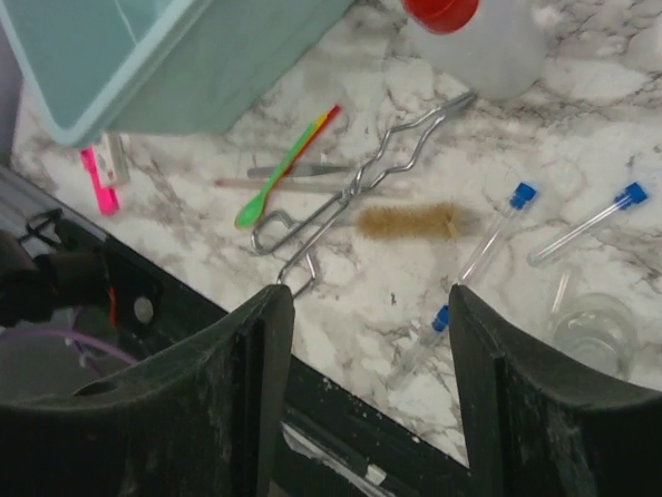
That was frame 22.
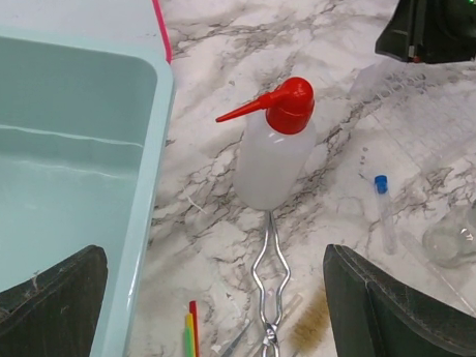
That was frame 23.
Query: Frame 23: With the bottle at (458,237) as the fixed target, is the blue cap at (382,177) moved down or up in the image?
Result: Down
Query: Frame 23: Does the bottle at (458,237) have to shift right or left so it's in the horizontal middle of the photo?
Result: Left
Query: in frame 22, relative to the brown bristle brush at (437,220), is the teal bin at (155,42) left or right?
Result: Left
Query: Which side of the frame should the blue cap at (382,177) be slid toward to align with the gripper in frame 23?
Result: Left
